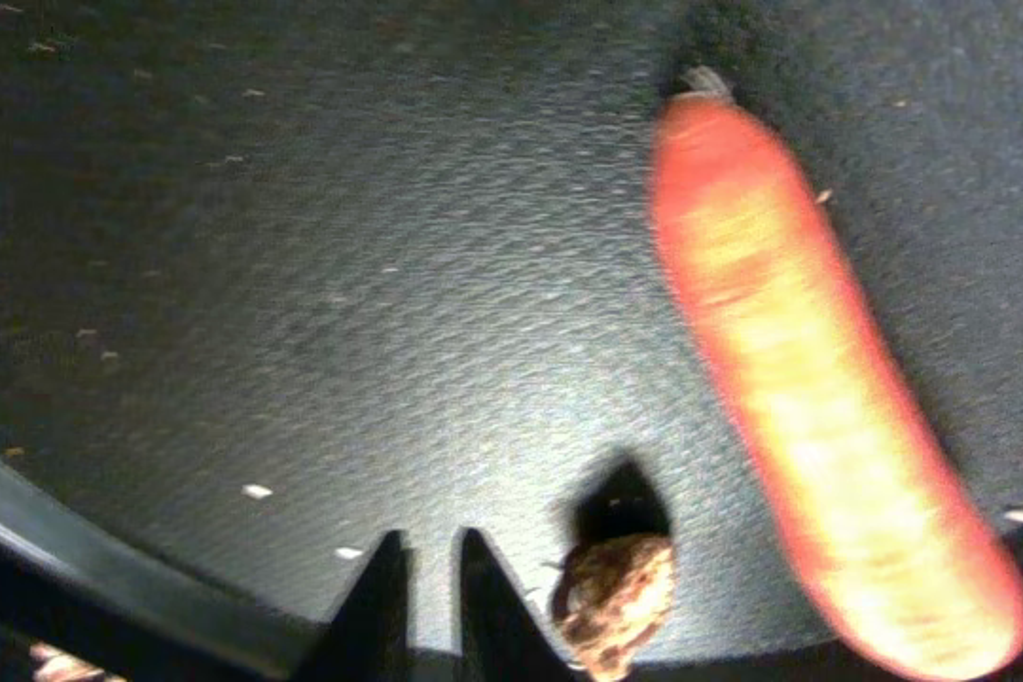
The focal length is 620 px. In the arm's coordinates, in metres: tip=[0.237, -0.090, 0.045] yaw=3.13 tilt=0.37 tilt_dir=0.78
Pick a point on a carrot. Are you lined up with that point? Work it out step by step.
Carrot: pixel (902, 565)
Spot straight below the gripper: (498, 348)
Offset right in the picture ≈ 0.082 m
Offset up in the picture ≈ -0.017 m
Picture right, in the arm's axes = (cos(yaw), sin(yaw)) = (cos(3.13), sin(3.13)) = (-1.000, 0.012)
Picture up, in the arm's axes = (-sin(yaw), cos(yaw)) = (-0.012, -1.000)
Move = offset right * picture right + offset up * picture up = 0.082 * (-1.000, 0.012) + (-0.017) * (-0.012, -1.000) = (-0.082, 0.018) m
Goal = tip + move = (0.237, -0.090) + (-0.082, 0.018) = (0.155, -0.072) m
Distance to move = sqrt((-0.082)^2 + 0.018^2) = 0.084 m
Lined up (within 0.02 m)? 0.084 >= 0.02, so no
